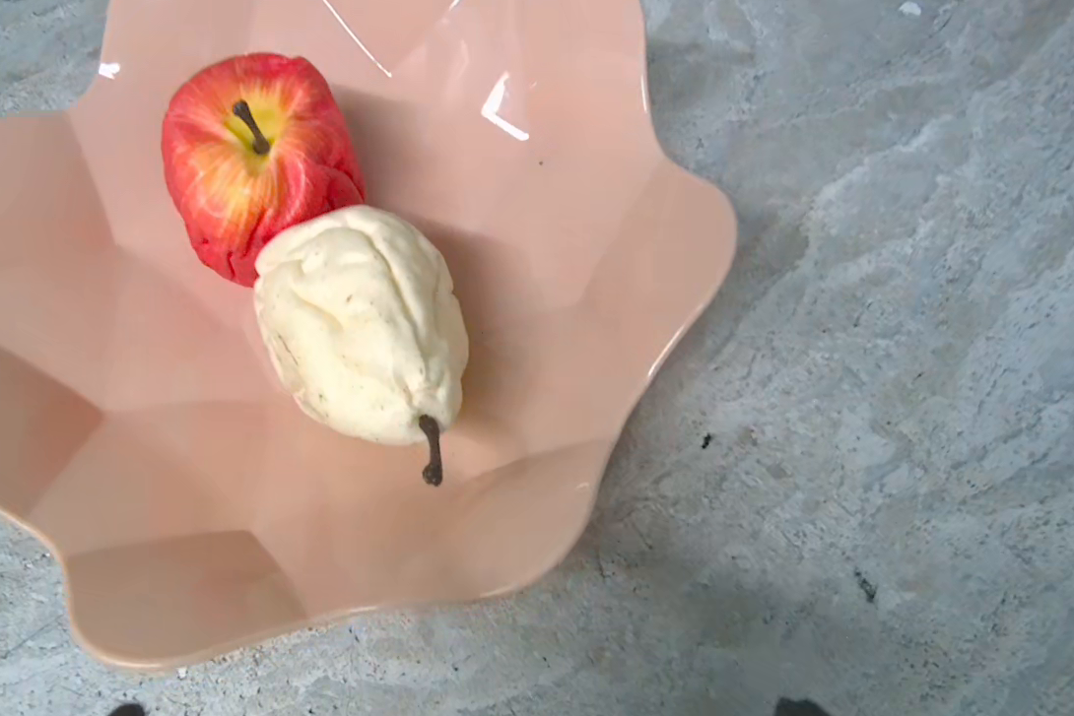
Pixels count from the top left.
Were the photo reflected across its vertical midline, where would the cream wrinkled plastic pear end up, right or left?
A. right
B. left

A. right

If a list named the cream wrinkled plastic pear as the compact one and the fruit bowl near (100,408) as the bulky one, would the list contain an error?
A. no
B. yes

A. no

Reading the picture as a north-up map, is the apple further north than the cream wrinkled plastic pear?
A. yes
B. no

A. yes

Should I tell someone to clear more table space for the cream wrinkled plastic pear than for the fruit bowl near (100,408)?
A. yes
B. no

B. no

